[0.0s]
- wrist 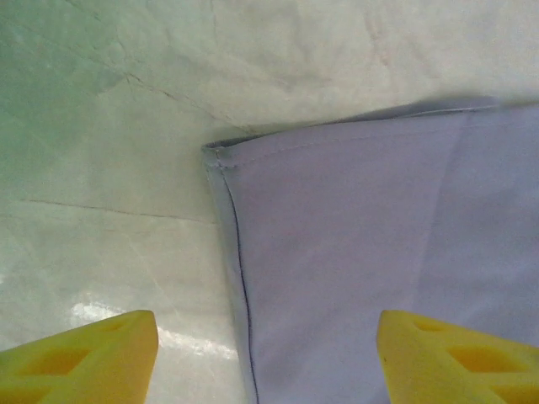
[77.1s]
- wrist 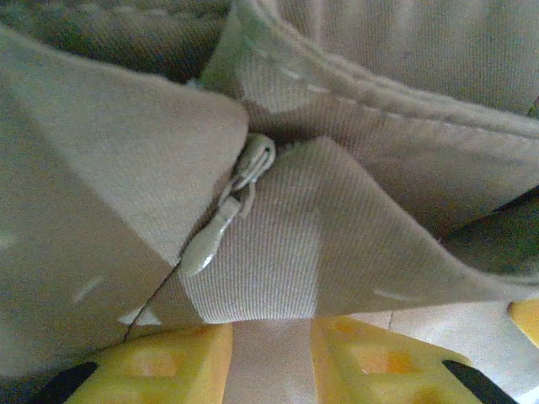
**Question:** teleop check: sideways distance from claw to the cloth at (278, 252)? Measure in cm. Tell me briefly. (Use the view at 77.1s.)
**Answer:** Looks like 0.2 cm right.

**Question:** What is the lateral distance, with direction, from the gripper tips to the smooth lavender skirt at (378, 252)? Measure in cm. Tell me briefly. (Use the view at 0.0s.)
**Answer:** About 5.9 cm right, I think.

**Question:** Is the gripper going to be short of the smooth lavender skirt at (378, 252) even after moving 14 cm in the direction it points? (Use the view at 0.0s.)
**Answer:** No.

